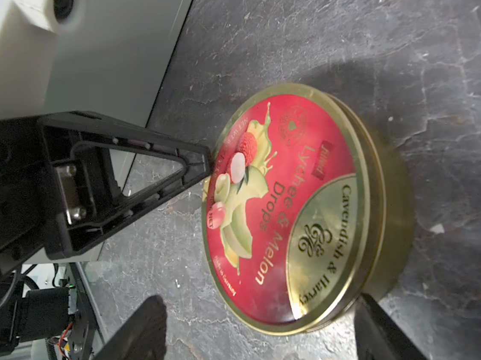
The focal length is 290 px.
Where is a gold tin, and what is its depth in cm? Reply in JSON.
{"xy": [310, 202], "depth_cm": 10.8}
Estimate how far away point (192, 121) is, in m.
0.271
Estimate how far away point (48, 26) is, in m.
0.136
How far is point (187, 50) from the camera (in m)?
0.309
